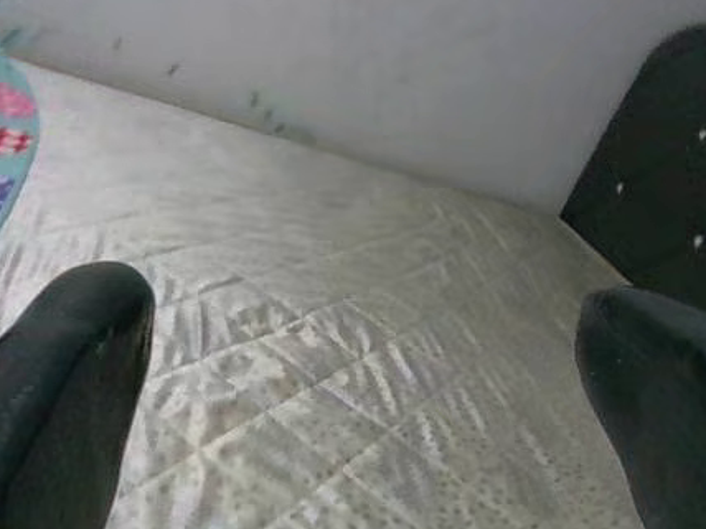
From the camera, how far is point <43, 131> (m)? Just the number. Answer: 1.069
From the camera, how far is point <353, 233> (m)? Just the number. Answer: 1.190
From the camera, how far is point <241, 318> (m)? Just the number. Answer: 0.816
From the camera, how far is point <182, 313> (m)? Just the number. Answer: 0.779
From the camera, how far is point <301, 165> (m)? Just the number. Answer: 1.402
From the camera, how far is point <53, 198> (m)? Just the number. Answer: 0.894
